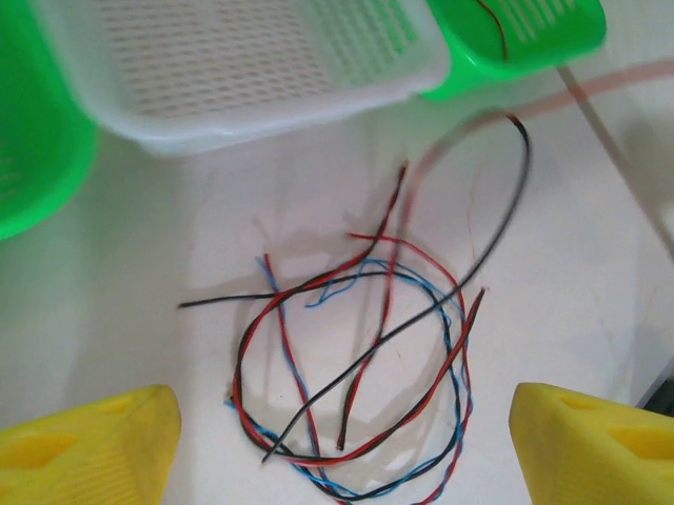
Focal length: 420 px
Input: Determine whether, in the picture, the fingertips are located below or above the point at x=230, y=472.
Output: The fingertips appear above the point at x=230, y=472 in the picture.
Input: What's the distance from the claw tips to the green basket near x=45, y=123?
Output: The gap is 25.0 cm.
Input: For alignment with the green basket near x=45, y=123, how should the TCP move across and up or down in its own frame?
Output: You'd move 17.3 cm left and 3.6 cm up.
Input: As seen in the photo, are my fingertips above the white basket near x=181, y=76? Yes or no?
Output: No.
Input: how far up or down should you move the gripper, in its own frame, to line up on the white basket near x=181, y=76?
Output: Around 5.6 cm up, I think.
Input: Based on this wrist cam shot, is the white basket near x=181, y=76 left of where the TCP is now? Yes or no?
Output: Yes
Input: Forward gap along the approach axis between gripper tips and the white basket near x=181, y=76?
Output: About 29.4 cm, forward only.
